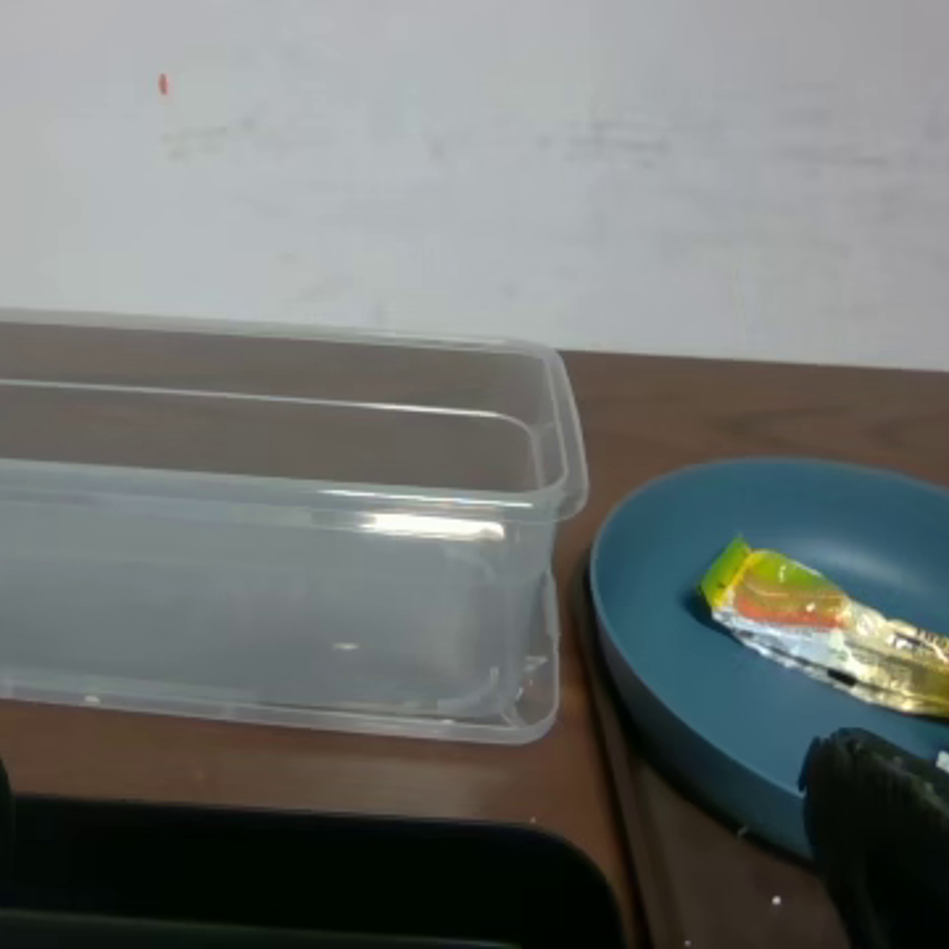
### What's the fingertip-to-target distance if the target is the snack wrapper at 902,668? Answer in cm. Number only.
29.7

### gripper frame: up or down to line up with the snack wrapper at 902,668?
down

